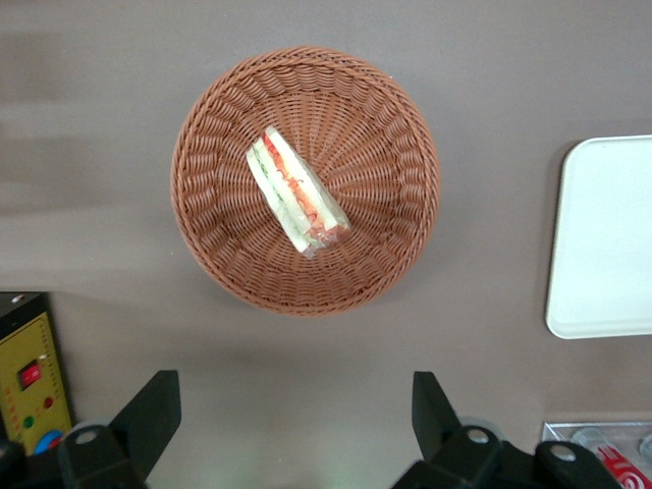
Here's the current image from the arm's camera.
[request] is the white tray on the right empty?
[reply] Yes, looks empty
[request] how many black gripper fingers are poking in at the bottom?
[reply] Two
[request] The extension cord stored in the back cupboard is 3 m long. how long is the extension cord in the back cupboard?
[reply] The extension cord is 3 m long.
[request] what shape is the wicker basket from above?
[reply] Round
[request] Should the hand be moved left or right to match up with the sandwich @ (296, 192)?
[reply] left
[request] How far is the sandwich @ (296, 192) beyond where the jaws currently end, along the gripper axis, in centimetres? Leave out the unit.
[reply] 23.8
